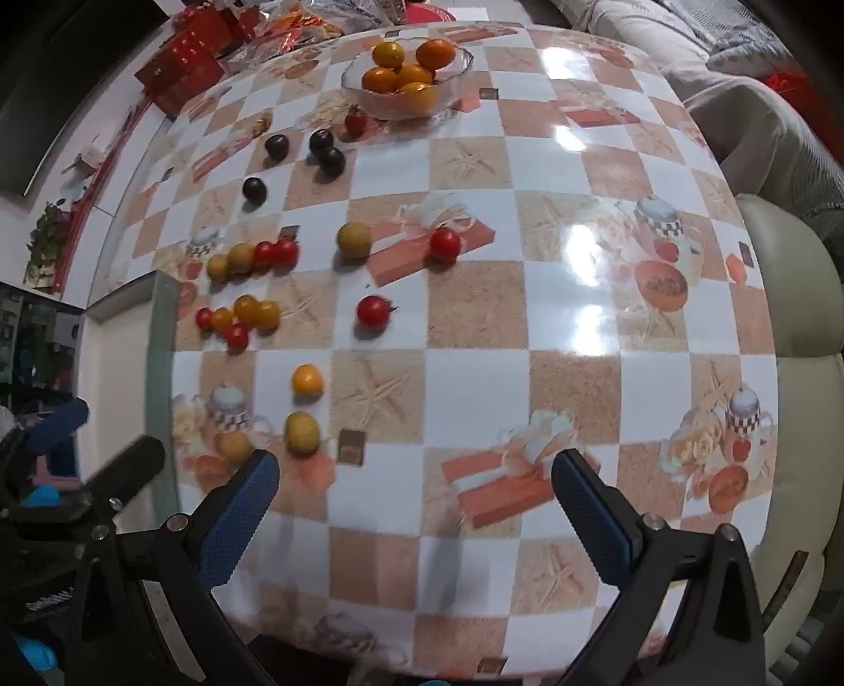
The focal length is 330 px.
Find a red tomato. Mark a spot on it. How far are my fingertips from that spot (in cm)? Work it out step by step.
Where the fingertips would meet: pixel (417, 449), depth ≈ 12.9 cm
Red tomato: pixel (447, 246), depth ≈ 20.5 cm
Forward = object depth − fingertip depth = 20.5 − 12.9 = 7.6 cm
Right of the fingertips ≈ 2.0 cm
Down from the fingertips ≈ -11.2 cm
Total distance = √(forward² + right² + down²) = √(7.6² + 2.0² + (-11.2)²) = 13.7 cm
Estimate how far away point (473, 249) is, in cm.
21.9
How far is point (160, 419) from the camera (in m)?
0.225
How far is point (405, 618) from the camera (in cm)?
18.2
